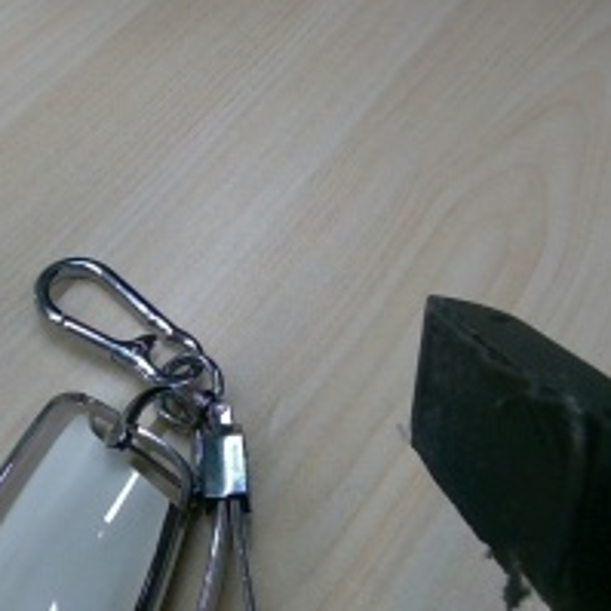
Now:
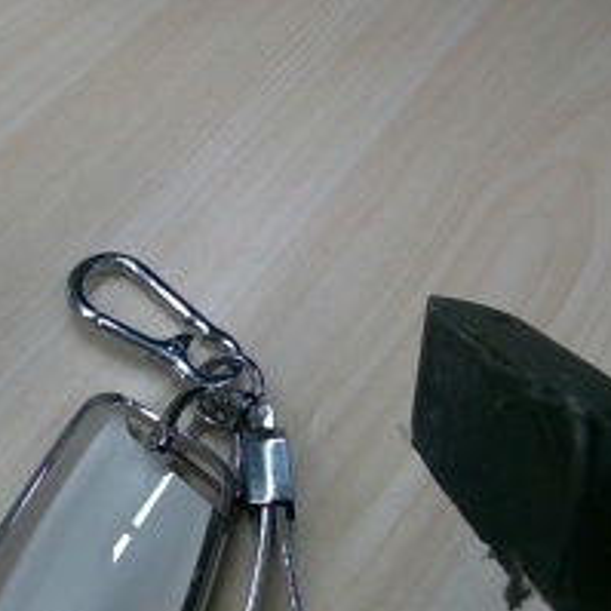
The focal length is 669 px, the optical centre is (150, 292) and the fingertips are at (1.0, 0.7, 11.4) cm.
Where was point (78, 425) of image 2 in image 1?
[41, 424]
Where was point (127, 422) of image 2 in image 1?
[91, 420]
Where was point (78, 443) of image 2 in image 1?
[42, 442]
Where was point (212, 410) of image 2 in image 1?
[174, 408]
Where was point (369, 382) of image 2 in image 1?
[329, 379]
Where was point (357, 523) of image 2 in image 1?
[313, 516]
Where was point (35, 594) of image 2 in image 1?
out of view
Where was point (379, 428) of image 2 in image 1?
[338, 424]
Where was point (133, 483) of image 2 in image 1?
[95, 480]
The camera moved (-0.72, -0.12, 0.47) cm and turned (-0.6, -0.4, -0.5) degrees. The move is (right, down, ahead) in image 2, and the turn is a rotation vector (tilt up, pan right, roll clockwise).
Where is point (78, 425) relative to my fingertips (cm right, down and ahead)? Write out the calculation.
Match in image 1: (41, 424)
Lens distortion: small
Corrected for the turn = (41, 424) rotated by (0.6, 0.4, 0.5) degrees = (45, 416)
Parallax in x = 45 - 78 = -33 px
Pixels from centre = 45 - 150 = -105 px
Depth = (focal length · move right - pixels from centre · move ahead) / parallax = (669 · (-0.72) - (-105) · 0.47) / (-33) = (-481.68 - (-49.35)) / (-33) = -432.33 / (-33) = 13.1 cm
Right of the camera = (x - centre x) · depth / focal length = (78 - 150) · 13.1 / 669 = -1.4 cm
Down from the camera = (y - centre y) · depth / focal length = (425 - 292) · 13.1 / 669 = 2.6 cm
From the fingertips = (right, down, depth) - fingertips = (-1.4, 2.6, 13.1) - (1.0, 0.7, 11.4) = (-2.4, 1.9, 1.7) cm
Between the fingers? no
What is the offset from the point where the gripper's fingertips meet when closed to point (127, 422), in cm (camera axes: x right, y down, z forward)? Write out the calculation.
Match in image 1: (91, 420)
Lens distortion: small
Corrected for the turn = (91, 420) rotated by (0.6, 0.4, 0.5) degrees = (95, 412)
Parallax in x = 95 - 127 = -32 px
Pixels from centre = 95 - 150 = -55 px
Depth = (focal length · move right - pixels from centre · move ahead) / parallax = (669 · (-0.72) - (-55) · 0.47) / (-32) = (-481.68 - (-25.85)) / (-32) = -455.83 / (-32) = 14.2 cm
Right of the camera = (x - centre x) · depth / focal length = (127 - 150) · 14.2 / 669 = -0.5 cm
Down from the camera = (y - centre y) · depth / focal length = (422 - 292) · 14.2 / 669 = 2.8 cm
From the fingertips = (right, down, depth) - fingertips = (-0.5, 2.8, 14.2) - (1.0, 0.7, 11.4) = (-1.5, 2.1, 2.8) cm
Between the fingers? no
